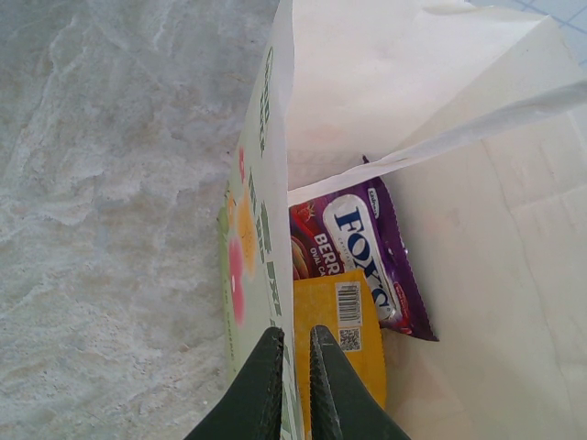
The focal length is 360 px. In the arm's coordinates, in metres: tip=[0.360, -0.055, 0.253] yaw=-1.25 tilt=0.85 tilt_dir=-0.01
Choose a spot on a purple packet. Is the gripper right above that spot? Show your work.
Purple packet: at (367, 242)
Where the gripper would land: (201, 341)
Offset right in the picture ≈ 0.100 m
Offset up in the picture ≈ 0.067 m
Picture right, in the arm's axes = (cos(yaw), sin(yaw)) = (cos(-1.25), sin(-1.25)) = (0.315, -0.949)
Picture up, in the arm's axes = (-sin(yaw), cos(yaw)) = (0.949, 0.315)
Move = offset right × picture right + offset up × picture up = 0.100 × (0.315, -0.949) + 0.067 × (0.949, 0.315) = (0.095, -0.074) m
New position = tip + move = (0.360, -0.055) + (0.095, -0.074) = (0.455, -0.129) m
Distance to move = √(0.095² + (-0.074)²) = 0.120 m
Lined up (within 0.02 m)? 0.120 ≥ 0.02, so no
